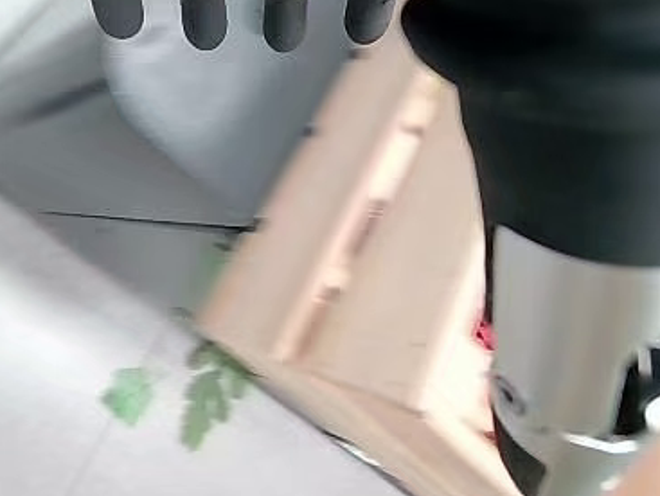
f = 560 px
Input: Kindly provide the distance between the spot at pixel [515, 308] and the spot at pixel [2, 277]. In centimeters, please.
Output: 68.7
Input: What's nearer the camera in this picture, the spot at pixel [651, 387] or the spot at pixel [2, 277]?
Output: spot at pixel [651, 387]
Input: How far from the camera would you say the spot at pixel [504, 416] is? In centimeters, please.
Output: 9.7
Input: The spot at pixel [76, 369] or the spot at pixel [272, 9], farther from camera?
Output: spot at pixel [76, 369]
